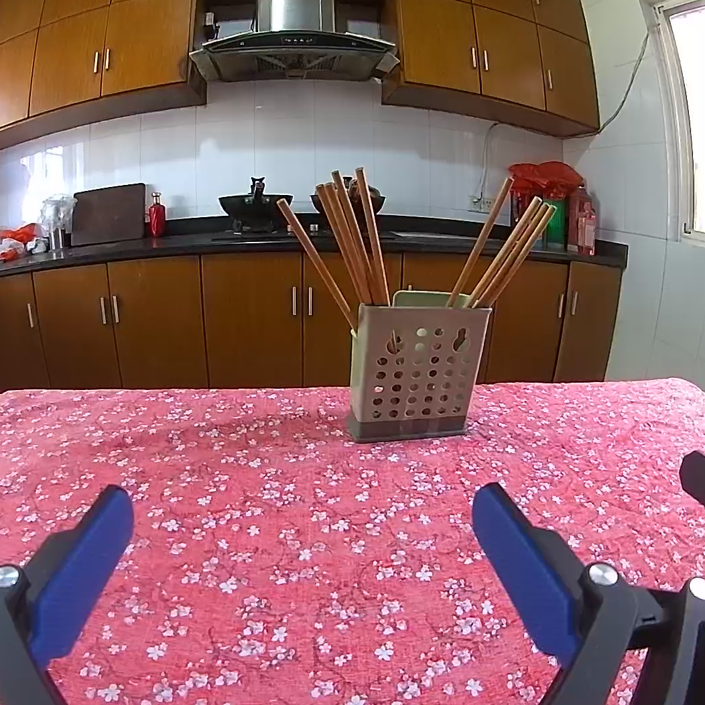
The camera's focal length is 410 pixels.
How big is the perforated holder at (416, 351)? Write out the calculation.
Real size ≈ 15.5 cm
Opposite edges: (414, 437), (423, 292)
Size in the image = √((423 − 414)² + (437 − 292)²) = 145 px
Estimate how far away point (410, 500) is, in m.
0.323
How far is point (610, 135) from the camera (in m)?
1.381
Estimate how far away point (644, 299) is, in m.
1.396
